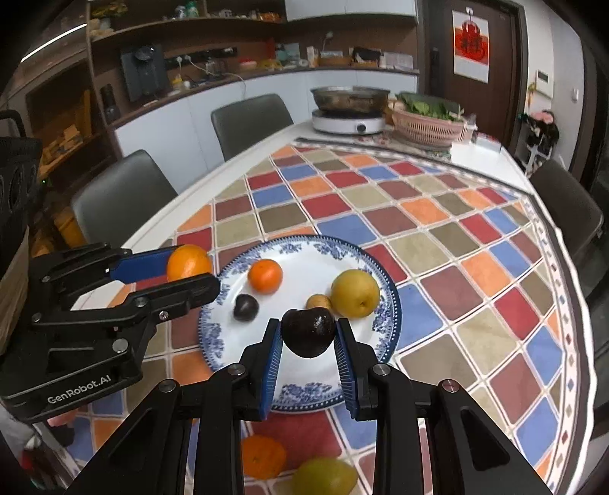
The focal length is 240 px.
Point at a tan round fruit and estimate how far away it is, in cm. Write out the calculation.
Location: (356, 293)
Opposite edges: (330, 293), (379, 293)
Size in pixels = 379 - 330 = 49 px
Real size: about 4.7 cm
Depth = focal length * real size / size in pixels = 240 * 4.7 / 49 = 23.0 cm
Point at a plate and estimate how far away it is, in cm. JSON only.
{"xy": [311, 262], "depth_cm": 29.3}
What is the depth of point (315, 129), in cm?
73.0
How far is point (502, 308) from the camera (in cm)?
21.8
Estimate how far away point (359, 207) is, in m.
0.376
